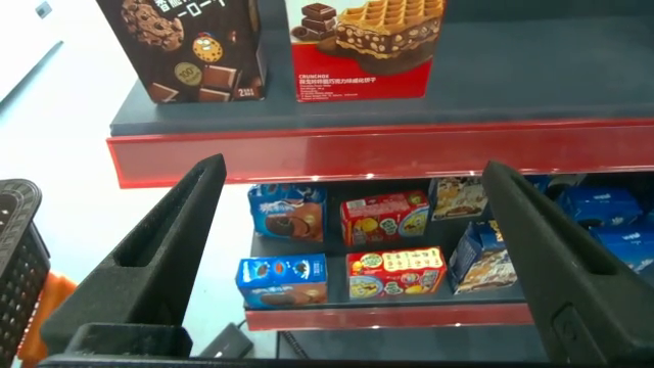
Input: The orange box at (x=393, y=272): how long? I need it in m. Leave out the unit.
Output: 0.15
Input: The orange box at (x=393, y=272) is how far from the camera? I need it in m. Leave out the unit.
Output: 0.50
Input: What size is the red box at (x=382, y=218) along its longest edge? I need it in m. Leave out the unit.
Output: 0.15
Input: I want to know how far the red box at (x=382, y=218) is from the orange box at (x=393, y=272). I need it in m. Leave out the unit.
Output: 0.10
